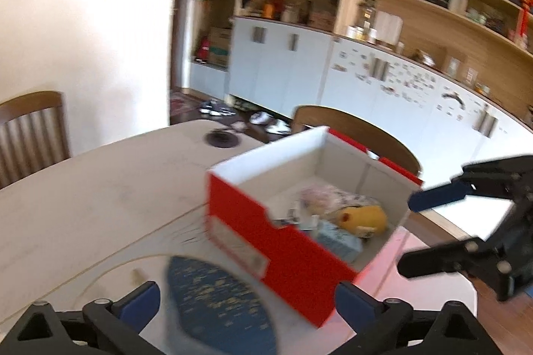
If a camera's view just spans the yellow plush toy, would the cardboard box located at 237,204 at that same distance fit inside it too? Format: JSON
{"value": "no"}
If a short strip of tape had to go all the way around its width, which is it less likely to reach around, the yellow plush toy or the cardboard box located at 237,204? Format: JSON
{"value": "the cardboard box"}
